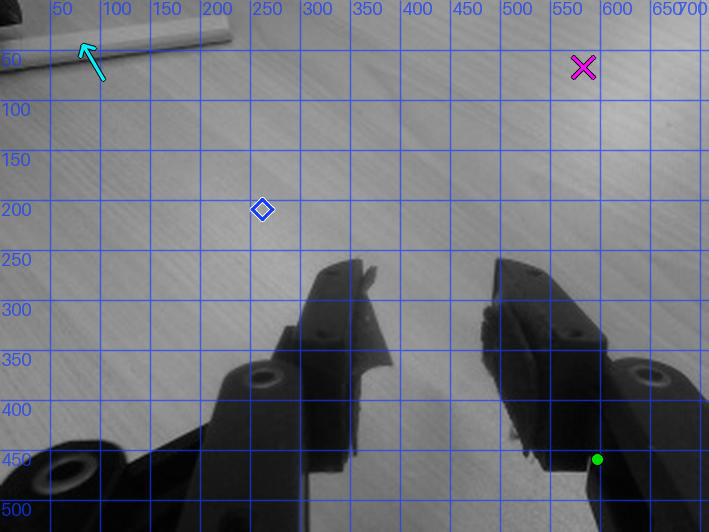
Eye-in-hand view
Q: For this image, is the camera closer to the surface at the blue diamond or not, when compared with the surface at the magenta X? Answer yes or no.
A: Yes
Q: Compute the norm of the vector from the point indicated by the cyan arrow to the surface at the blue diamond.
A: 0.115 m
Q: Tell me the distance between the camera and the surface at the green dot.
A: 0.069 m
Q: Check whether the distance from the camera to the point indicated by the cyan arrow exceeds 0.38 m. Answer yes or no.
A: No
